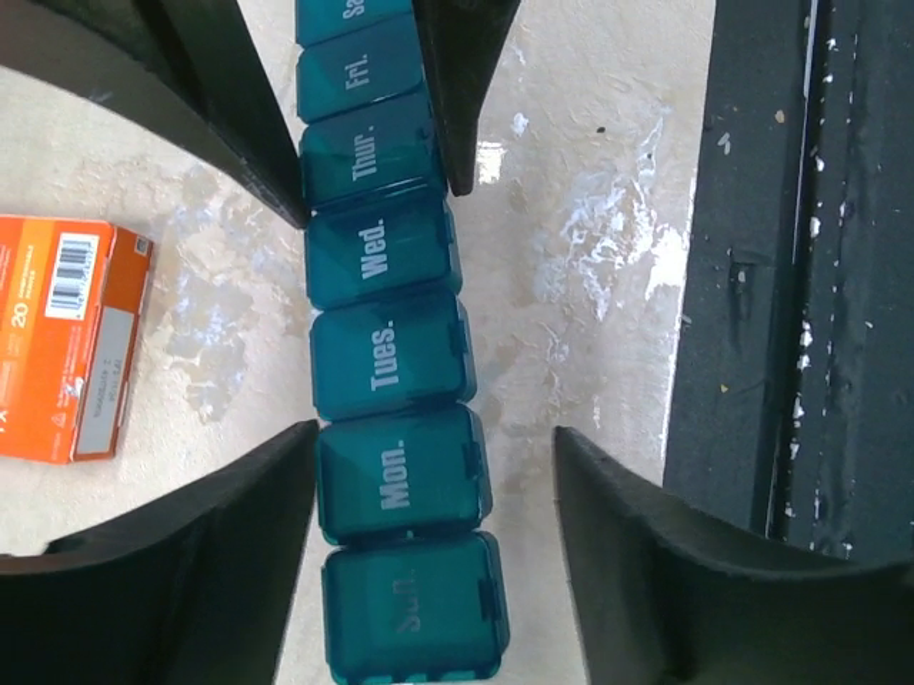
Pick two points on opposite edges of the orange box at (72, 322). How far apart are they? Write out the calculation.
Real size ≈ 9.9 cm
Edge pixels: (66, 465), (77, 219)
Size in pixels = √((77 - 66)² + (465 - 219)²) = 246 px
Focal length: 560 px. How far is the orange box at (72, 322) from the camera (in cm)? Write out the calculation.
Distance from the camera = focal length × real size / size in pixels = 560 × 9.9 / 246 = 22.5 cm
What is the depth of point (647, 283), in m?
0.211
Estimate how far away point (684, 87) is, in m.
0.217
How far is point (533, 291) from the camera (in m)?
0.217
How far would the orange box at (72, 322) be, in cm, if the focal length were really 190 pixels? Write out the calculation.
Distance from the camera = focal length × real size / size in pixels = 190 × 9.9 / 246 = 7.6 cm
